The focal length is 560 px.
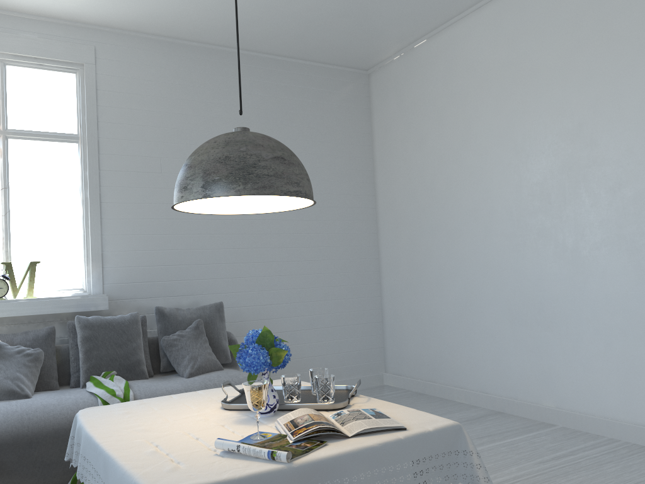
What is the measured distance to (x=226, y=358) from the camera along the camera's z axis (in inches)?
196

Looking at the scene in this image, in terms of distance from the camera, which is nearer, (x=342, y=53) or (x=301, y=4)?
(x=301, y=4)

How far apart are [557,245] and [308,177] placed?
9.48 feet

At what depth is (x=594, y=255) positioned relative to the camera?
4.16 metres

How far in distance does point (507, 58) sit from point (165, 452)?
4.32 m

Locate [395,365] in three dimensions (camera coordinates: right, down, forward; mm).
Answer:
(822, 1284, 6310)

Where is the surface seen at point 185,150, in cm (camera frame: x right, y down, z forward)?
(-134, -100, 548)

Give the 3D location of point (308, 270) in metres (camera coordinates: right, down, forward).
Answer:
(-0.15, 0.20, 6.07)

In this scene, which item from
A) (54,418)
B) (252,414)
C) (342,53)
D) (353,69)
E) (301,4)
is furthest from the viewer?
(353,69)

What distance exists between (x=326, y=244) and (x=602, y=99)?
309 cm

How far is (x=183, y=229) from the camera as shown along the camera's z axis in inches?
213

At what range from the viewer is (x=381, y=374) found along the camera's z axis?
6.43 meters

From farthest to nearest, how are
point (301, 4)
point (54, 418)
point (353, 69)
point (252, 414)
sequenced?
point (353, 69)
point (301, 4)
point (54, 418)
point (252, 414)

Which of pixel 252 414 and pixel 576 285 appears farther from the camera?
pixel 576 285

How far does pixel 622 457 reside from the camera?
3.63m

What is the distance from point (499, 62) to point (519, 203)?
1276mm

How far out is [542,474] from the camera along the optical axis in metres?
3.41

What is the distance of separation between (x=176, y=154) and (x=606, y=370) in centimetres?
416

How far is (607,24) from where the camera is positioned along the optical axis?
4.03 m

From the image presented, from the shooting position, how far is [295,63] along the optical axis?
20.2 feet

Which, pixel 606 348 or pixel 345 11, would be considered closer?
pixel 606 348

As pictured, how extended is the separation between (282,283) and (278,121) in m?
1.73

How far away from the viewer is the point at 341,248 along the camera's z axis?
6297 mm
